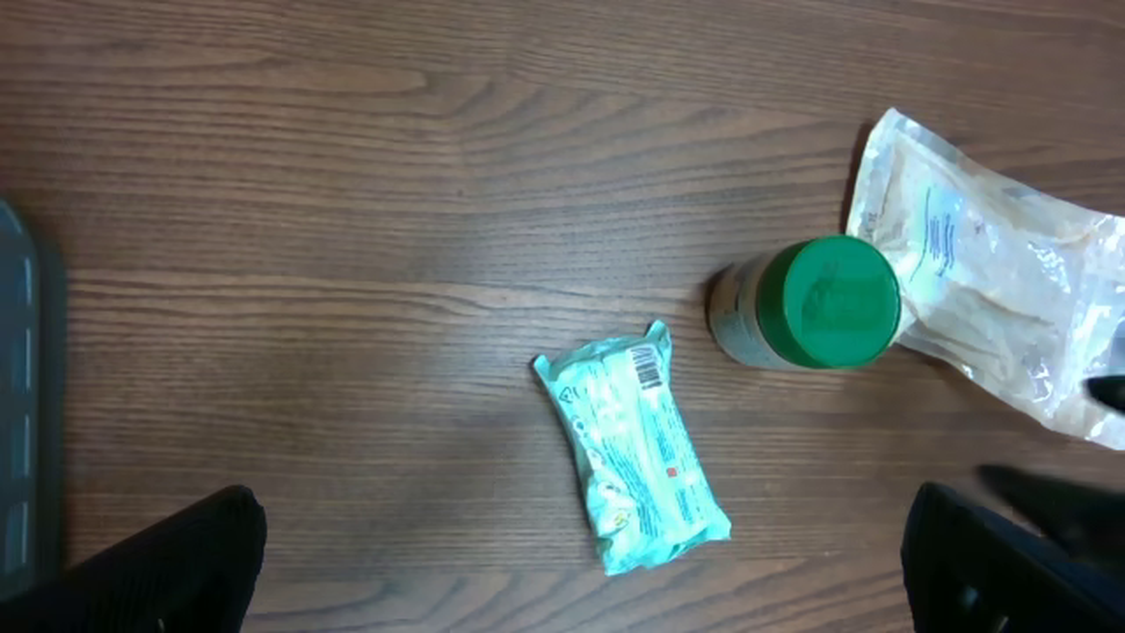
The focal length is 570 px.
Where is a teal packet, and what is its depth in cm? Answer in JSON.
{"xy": [654, 510], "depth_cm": 30.9}
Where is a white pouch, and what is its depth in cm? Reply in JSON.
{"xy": [1006, 257], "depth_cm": 36.9}
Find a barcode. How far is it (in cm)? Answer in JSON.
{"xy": [645, 370], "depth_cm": 31.8}
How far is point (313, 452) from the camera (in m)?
0.304
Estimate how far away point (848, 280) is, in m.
0.278
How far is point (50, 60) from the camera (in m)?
0.293
